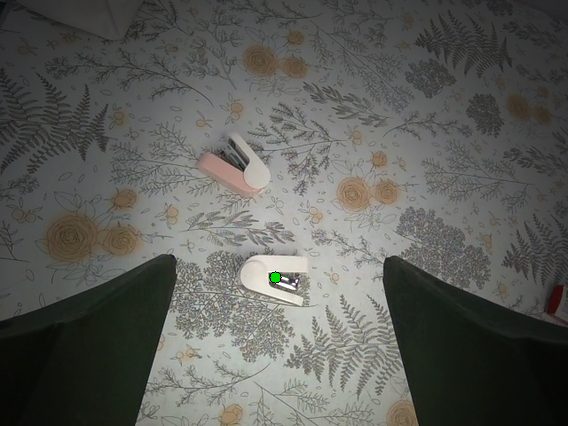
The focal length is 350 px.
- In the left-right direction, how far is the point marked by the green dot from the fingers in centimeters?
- Left 0.6 cm.
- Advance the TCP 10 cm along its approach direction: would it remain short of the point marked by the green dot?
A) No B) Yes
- A)
